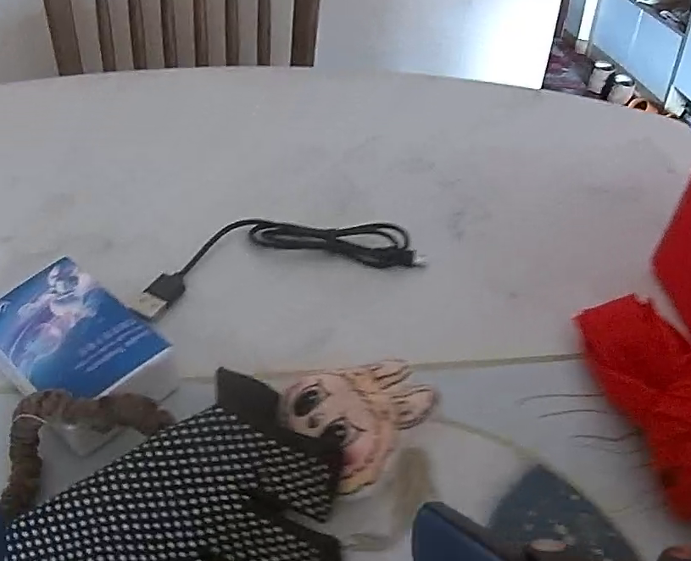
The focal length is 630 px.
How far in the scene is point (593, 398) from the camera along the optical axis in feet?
0.90

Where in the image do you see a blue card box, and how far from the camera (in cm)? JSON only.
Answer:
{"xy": [75, 339], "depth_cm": 22.3}

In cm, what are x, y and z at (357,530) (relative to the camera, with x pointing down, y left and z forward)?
(8.8, -0.6, 21.2)

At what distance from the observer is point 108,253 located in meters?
0.30

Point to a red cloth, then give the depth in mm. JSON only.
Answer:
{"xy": [677, 419], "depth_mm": 228}

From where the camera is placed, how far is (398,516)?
0.717ft

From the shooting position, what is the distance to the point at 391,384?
23.0cm

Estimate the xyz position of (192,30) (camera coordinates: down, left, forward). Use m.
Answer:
(-0.434, 0.241, 1.000)

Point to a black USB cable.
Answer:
[296, 245]

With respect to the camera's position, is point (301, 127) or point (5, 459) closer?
point (5, 459)

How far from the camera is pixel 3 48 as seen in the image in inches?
38.93

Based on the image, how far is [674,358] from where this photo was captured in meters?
0.25

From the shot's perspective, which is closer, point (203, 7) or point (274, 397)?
point (274, 397)

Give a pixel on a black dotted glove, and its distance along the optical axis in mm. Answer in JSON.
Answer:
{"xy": [181, 550], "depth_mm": 179}

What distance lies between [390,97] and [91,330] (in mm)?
310

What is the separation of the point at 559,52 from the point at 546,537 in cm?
296.0

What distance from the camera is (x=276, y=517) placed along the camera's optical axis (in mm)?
193

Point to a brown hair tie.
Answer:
(28, 464)

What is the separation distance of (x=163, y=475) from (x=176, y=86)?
0.33 meters

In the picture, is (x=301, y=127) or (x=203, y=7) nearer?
(x=301, y=127)

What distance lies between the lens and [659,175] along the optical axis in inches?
17.56

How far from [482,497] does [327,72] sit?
35.7cm
